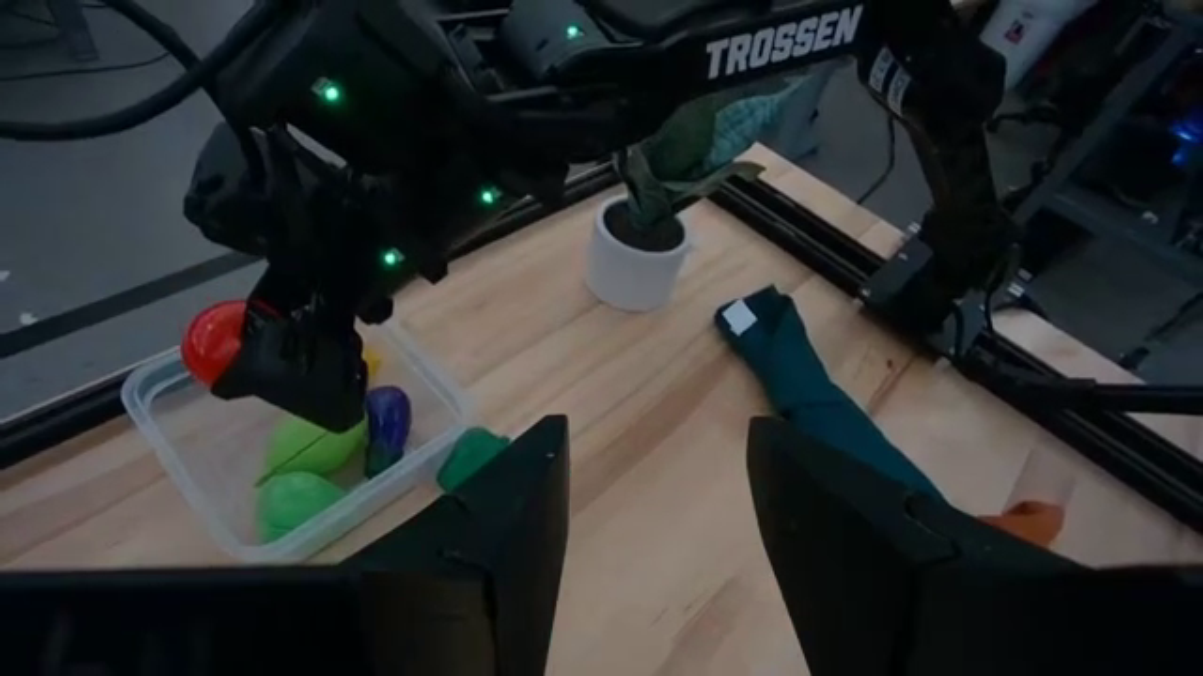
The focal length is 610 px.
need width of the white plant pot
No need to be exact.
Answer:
Roughly 90 millimeters.
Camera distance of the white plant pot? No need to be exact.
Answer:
Roughly 570 millimeters.
